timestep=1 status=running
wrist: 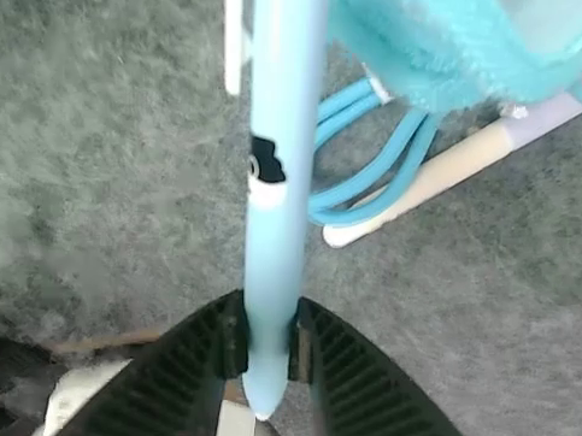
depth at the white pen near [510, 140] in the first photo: 0.187m
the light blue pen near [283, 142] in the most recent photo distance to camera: 0.104m
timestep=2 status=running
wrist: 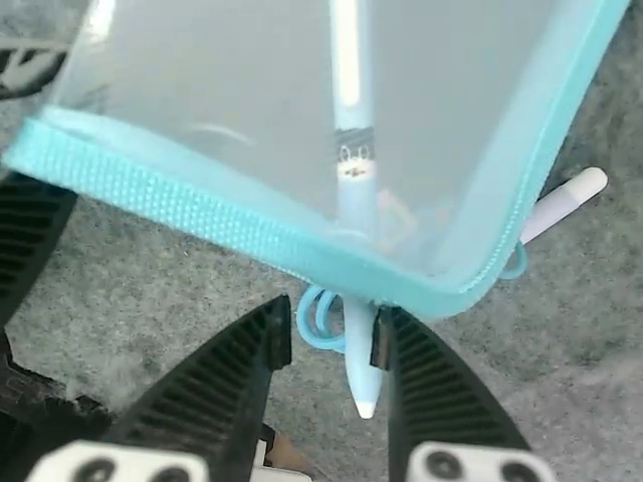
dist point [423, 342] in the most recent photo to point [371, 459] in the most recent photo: 0.193m
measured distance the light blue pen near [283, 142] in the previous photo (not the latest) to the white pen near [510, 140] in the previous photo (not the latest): 0.114m
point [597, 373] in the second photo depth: 0.248m
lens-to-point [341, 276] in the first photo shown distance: 0.219m
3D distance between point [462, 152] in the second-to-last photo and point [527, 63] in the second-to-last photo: 0.083m
